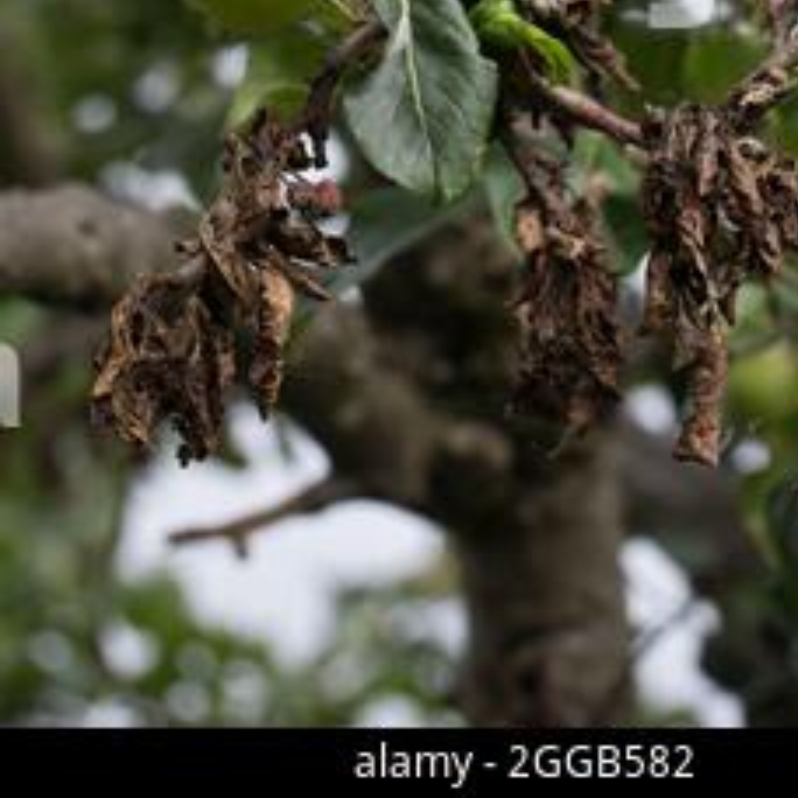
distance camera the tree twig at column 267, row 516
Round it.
Approx. 172 centimeters.
